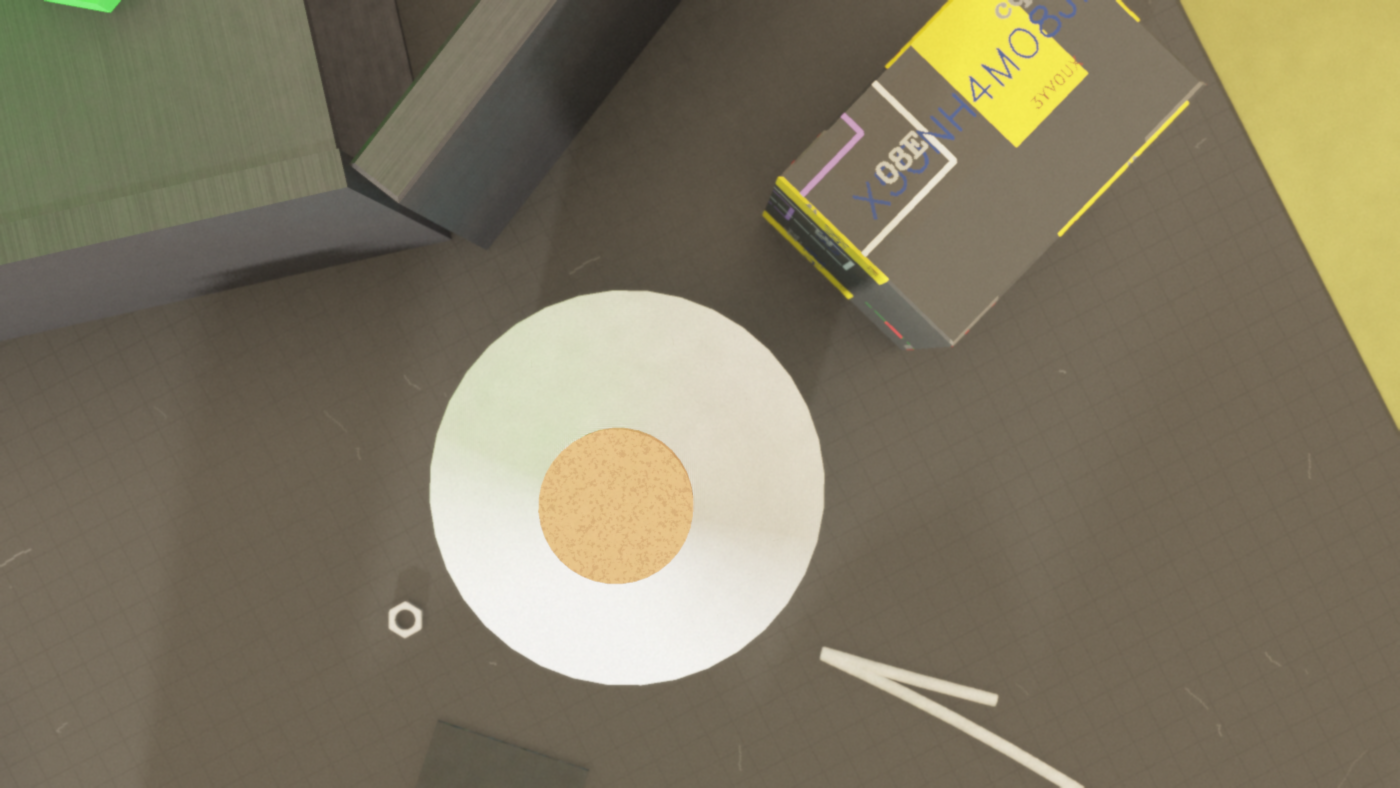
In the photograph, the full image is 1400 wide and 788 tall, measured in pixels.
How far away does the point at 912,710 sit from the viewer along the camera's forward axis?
81.4cm

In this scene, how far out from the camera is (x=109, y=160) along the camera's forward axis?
1.874 ft

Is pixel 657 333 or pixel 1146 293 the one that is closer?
pixel 657 333

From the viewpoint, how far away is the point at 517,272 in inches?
31.97

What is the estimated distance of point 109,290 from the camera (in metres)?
0.709

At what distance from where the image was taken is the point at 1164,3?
0.811 metres

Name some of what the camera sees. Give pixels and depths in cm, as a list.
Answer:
- bottle [627,487]: 50.2 cm
- box [975,156]: 64.5 cm

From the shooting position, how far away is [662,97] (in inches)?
31.94

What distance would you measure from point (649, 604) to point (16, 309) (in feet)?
0.810

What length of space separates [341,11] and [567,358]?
282 millimetres

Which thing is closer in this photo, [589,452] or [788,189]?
[589,452]

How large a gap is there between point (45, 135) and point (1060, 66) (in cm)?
24.6

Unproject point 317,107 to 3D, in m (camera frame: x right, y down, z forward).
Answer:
(-0.084, -0.063, 0.571)

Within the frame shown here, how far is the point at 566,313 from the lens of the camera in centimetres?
57.4

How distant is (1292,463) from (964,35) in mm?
234

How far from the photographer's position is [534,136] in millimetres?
711

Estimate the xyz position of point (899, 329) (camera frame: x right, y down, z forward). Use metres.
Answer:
(0.057, -0.018, 0.745)

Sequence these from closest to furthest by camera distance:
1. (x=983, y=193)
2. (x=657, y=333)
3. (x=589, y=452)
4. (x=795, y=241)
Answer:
(x=589, y=452)
(x=657, y=333)
(x=983, y=193)
(x=795, y=241)
